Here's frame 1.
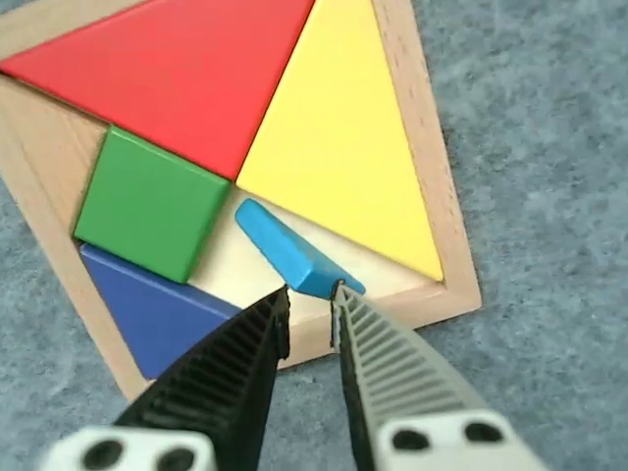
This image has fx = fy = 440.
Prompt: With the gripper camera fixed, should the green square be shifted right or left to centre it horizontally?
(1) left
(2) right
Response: (2)

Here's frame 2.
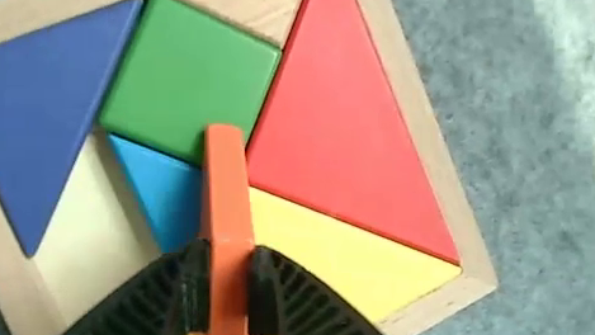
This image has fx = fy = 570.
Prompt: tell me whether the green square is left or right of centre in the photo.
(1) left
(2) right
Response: (1)

